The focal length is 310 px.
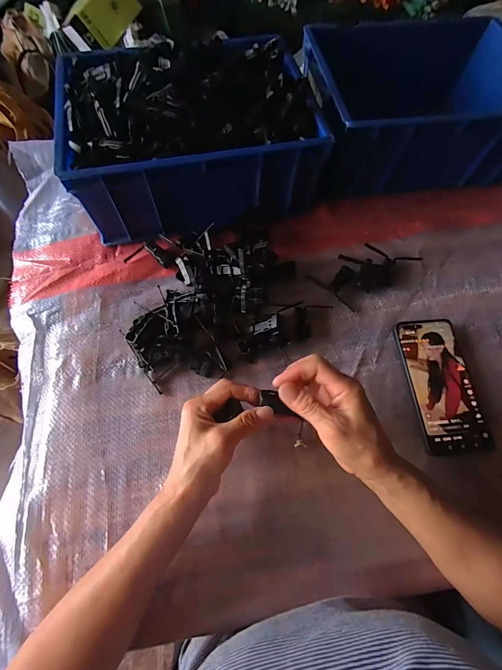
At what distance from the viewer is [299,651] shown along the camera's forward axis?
0.627ft

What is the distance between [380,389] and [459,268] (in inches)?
9.33

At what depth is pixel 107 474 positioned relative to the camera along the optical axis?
33.8cm

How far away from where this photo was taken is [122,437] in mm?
355

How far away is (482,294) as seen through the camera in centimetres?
44.6

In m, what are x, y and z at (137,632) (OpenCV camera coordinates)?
(-0.100, 0.262, 0.270)

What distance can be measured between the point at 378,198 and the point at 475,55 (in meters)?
0.319

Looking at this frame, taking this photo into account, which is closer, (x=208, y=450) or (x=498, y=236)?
(x=208, y=450)

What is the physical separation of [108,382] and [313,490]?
0.271m

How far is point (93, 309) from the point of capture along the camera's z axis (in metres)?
0.415

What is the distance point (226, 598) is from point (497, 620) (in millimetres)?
235

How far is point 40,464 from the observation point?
1.124ft

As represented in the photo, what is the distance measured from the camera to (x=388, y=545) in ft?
1.036

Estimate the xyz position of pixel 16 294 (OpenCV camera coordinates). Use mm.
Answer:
(-336, -59, 437)

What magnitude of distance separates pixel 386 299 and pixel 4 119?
4.090 ft

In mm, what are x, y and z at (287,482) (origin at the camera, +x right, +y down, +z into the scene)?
(40, 162, 339)

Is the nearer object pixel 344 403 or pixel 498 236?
pixel 344 403

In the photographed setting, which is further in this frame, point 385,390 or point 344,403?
point 385,390

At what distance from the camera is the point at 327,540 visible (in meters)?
0.312

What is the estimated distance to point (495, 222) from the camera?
0.495 meters

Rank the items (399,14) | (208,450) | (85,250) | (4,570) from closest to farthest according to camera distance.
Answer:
(208,450)
(4,570)
(85,250)
(399,14)

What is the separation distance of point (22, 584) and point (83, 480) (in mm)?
97

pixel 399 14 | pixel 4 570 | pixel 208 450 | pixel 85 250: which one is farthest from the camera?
pixel 399 14
